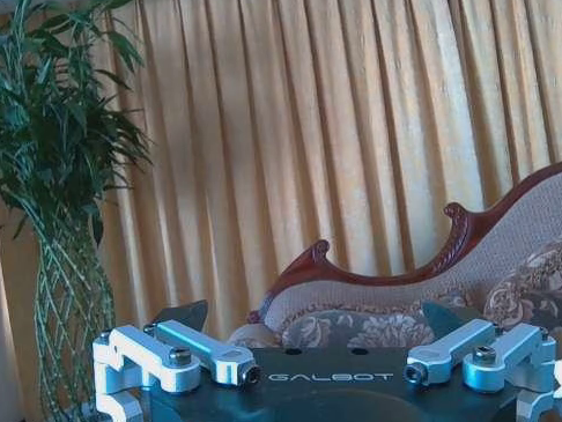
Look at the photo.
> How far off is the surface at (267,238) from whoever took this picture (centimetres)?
247.2 centimetres
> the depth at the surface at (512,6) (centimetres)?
232.2 centimetres
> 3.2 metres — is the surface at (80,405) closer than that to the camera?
Yep
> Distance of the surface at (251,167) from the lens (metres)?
2.462 metres
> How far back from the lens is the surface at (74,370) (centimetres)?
182.6 centimetres
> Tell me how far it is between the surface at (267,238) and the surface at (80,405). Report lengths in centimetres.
115.2 centimetres
